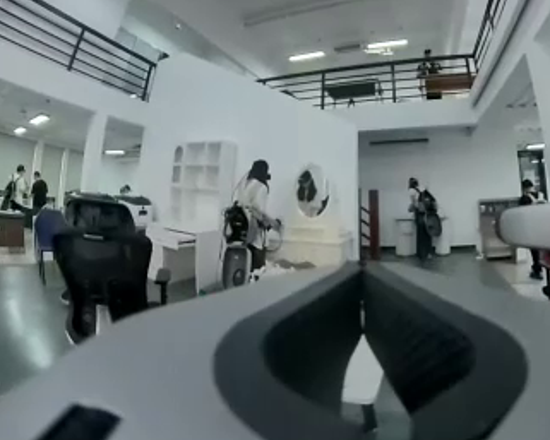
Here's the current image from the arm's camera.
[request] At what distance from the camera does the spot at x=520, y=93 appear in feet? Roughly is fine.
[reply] 6
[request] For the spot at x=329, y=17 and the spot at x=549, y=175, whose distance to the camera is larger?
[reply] spot at x=329, y=17
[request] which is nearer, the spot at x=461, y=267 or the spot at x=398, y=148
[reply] spot at x=461, y=267
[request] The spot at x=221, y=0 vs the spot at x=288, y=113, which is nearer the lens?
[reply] spot at x=288, y=113
